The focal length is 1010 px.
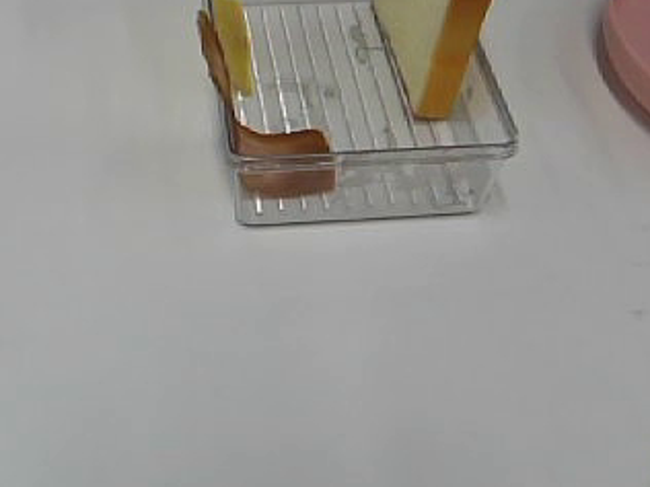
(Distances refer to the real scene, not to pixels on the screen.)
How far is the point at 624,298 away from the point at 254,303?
0.553 ft

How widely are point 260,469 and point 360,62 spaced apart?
26.2 cm

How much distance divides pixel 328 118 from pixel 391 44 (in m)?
0.066

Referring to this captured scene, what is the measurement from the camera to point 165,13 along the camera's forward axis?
0.582 metres

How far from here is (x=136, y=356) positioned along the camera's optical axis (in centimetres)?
42.4

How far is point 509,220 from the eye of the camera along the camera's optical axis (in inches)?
19.72

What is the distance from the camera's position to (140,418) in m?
0.404

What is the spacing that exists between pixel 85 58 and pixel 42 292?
0.165 m

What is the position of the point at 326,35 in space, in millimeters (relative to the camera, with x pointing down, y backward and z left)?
(-119, -583, 0)

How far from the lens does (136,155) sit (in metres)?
0.504

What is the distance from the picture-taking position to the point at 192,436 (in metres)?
0.402

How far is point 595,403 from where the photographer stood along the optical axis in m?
0.434

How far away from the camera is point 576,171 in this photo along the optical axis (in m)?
0.529

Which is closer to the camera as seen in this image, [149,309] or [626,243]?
[149,309]

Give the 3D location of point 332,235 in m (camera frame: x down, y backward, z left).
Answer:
(-0.004, -0.482, -0.003)

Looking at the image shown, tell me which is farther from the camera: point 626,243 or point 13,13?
point 13,13

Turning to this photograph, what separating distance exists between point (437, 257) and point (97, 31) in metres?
0.236

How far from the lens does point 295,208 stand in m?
0.483

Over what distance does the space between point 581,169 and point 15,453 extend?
31.2 centimetres

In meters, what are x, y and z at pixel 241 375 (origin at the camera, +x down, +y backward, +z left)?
(0.055, -0.424, 0.035)

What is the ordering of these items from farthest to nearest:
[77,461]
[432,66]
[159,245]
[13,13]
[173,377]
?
[13,13], [432,66], [159,245], [173,377], [77,461]

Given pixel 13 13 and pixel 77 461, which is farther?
pixel 13 13

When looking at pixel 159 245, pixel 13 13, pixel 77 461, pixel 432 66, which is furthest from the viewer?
pixel 13 13
